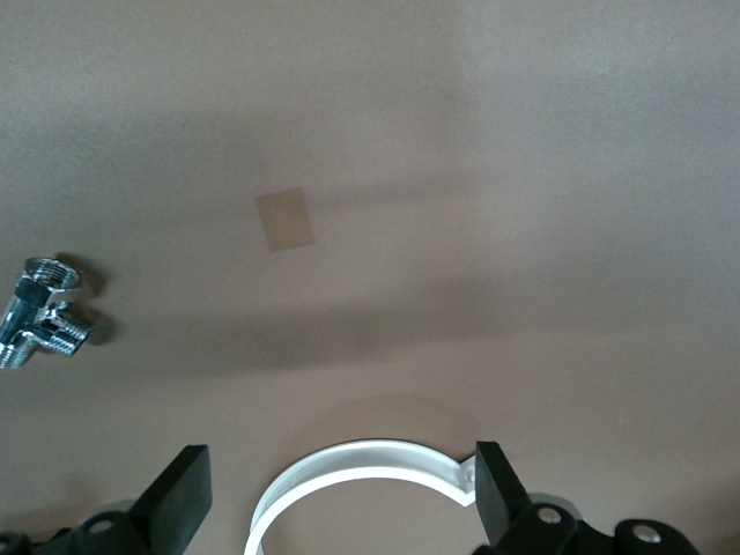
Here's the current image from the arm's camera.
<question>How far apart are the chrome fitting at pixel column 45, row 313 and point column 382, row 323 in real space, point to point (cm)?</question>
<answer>17.0 cm</answer>
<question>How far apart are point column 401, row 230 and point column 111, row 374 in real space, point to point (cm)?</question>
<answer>18.3 cm</answer>
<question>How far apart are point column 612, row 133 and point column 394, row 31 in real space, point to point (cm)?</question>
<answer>12.1 cm</answer>
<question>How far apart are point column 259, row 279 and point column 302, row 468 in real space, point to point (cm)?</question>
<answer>12.5 cm</answer>
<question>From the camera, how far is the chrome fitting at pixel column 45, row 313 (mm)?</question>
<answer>219 mm</answer>
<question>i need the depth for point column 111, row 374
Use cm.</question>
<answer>25.3 cm</answer>
